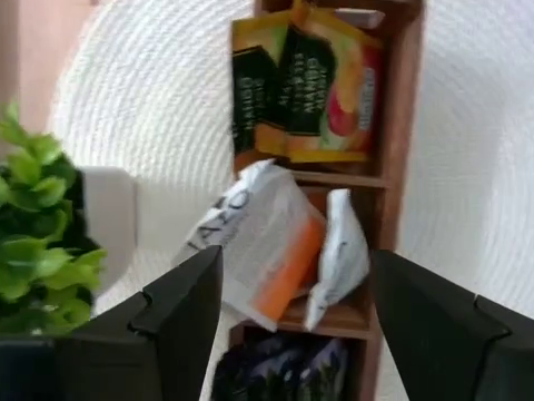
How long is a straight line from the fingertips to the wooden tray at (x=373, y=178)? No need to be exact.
0.08 metres
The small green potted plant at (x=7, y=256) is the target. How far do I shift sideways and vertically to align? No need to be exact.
left: 0.08 metres, up: 0.01 metres
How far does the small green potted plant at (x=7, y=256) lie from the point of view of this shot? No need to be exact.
0.10 metres
